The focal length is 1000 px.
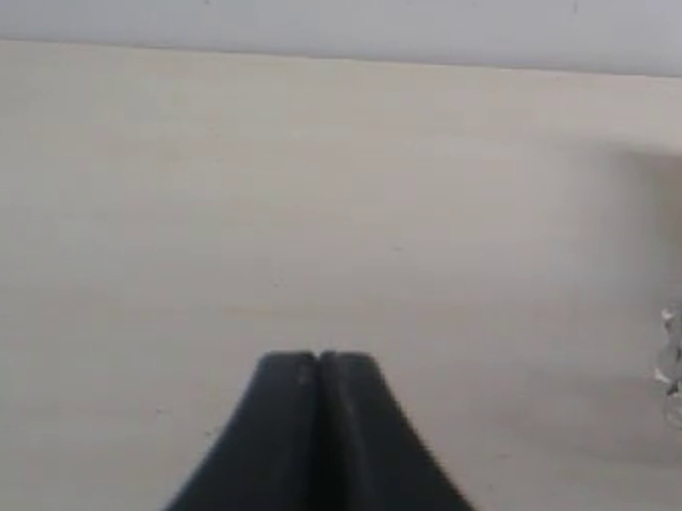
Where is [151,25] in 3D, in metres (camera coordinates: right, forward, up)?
(-0.130, 0.673, 0.157)

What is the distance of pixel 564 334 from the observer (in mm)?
456

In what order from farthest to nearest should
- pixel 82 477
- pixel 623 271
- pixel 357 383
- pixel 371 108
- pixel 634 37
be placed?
pixel 634 37 → pixel 371 108 → pixel 623 271 → pixel 82 477 → pixel 357 383

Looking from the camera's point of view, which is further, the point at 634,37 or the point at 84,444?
the point at 634,37

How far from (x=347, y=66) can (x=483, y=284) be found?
253mm

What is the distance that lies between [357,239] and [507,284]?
7.7cm

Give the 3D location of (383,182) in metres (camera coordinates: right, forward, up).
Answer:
(0.024, 0.554, 0.041)

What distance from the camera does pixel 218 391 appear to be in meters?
0.409

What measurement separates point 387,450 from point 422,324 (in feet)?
1.185

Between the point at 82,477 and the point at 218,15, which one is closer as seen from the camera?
the point at 82,477

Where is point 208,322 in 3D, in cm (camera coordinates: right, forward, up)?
(-5.8, 44.3, -2.9)

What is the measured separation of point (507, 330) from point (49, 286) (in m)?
0.207

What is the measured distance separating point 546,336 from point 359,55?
30.9 cm

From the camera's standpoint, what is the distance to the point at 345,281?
476 mm

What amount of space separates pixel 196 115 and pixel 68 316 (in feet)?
0.657

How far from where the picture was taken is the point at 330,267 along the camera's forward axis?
484mm

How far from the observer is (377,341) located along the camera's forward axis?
0.442m

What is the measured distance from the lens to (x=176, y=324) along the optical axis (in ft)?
1.446

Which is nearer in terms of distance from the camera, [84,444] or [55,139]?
[84,444]

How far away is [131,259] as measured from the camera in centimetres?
47.7

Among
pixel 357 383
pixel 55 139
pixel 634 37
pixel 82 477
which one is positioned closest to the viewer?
pixel 357 383

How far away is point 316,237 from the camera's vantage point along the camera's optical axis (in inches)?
19.84

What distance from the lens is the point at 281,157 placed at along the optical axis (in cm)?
56.8
